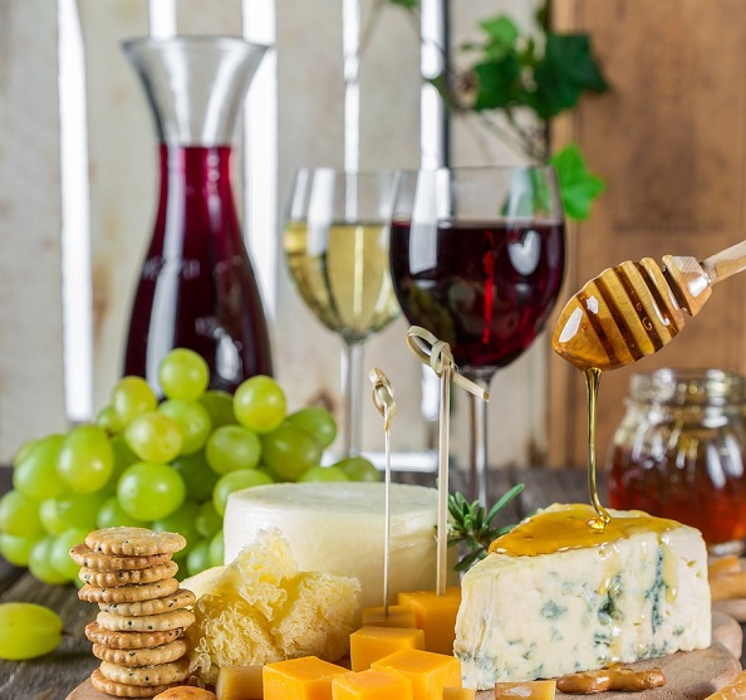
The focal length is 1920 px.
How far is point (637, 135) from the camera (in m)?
1.345
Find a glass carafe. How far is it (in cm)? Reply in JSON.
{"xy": [196, 215], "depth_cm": 104.1}
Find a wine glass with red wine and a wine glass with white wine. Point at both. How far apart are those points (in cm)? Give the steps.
Wine glass with red wine: pixel (477, 269), depth ~ 88.0 cm
Wine glass with white wine: pixel (343, 265), depth ~ 102.1 cm
Difference across the image ~ 6.4 cm
Depth difference = 102.1 - 88.0 = 14.1 cm
Distance = sqrt(difference across the image**2 + depth difference**2) = sqrt(6.4**2 + 14.1**2) = 15.5 cm
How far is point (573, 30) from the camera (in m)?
1.338
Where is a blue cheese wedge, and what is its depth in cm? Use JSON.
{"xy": [582, 597], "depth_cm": 74.4}
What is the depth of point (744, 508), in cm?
90.5
